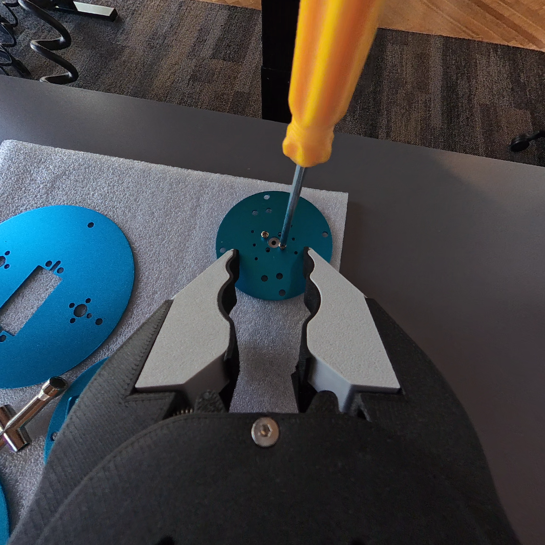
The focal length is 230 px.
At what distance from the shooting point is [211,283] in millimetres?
103

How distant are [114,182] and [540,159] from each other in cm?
174.1

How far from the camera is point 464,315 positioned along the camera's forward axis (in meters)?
0.150

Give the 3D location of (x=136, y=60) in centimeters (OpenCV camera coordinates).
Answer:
(-73.5, -115.2, 123.9)

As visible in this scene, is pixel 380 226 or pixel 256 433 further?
pixel 380 226

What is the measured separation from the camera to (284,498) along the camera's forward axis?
0.135 ft

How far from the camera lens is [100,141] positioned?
0.190 m

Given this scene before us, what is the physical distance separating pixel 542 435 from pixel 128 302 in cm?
25.7

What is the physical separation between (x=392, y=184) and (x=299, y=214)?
0.083 m

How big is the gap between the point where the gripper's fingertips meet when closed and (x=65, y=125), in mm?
212

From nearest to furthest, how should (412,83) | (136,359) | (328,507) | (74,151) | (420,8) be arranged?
1. (328,507)
2. (136,359)
3. (74,151)
4. (412,83)
5. (420,8)

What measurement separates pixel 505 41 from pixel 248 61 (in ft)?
4.974

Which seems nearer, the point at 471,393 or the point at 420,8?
the point at 471,393

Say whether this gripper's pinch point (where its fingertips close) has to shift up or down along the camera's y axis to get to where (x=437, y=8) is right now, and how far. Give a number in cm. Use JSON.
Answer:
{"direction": "up", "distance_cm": 163.1}

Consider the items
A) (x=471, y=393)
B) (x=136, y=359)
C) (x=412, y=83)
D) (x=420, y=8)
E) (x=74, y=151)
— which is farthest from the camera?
(x=420, y=8)

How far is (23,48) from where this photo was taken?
1.243 metres

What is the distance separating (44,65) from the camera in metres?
1.209

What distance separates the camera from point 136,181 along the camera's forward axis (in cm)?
17.6

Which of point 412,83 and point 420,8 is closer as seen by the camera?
point 412,83

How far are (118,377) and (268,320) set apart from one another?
3.52 inches

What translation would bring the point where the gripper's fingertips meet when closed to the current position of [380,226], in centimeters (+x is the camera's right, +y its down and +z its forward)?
(8.1, -2.0, 1.7)

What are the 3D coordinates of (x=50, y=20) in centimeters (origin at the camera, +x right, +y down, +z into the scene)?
(-26.4, -29.9, 27.2)

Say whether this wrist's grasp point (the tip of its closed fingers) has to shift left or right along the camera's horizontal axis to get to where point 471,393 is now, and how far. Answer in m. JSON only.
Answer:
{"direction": "right", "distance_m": 0.119}

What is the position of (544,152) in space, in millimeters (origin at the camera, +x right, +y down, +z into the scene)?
(1315, -579, 1106)

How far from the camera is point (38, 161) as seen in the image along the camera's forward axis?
0.180 metres

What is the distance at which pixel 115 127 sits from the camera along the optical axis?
19.4cm

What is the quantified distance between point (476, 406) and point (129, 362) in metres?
0.183
